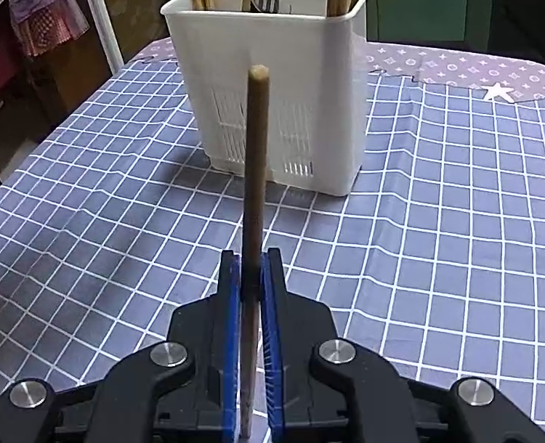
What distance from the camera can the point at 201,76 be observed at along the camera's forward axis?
1.053ft

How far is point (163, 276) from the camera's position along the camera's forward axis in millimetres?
330

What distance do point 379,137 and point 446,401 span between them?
357 millimetres

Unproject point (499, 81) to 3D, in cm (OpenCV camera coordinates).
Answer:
(26.4, -15.1, 44.8)

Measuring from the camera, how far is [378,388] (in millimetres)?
74

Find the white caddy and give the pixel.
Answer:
[269, 86]

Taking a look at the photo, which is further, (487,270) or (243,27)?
(487,270)

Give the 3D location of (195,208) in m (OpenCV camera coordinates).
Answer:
(-0.065, -0.010, 0.376)

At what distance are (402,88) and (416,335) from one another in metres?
0.287

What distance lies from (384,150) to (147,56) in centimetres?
38.9

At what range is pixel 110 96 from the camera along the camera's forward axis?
0.529 m

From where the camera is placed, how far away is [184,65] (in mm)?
320

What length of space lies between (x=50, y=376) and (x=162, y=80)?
393 millimetres

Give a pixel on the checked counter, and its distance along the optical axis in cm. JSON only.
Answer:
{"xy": [464, 261], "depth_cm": 30.5}

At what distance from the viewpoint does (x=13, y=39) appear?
1297mm

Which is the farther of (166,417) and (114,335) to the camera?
(114,335)

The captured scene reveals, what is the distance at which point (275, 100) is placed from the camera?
310 mm

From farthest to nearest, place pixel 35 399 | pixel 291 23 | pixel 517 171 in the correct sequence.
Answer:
pixel 517 171 → pixel 291 23 → pixel 35 399

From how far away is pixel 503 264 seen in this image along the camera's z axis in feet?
0.972
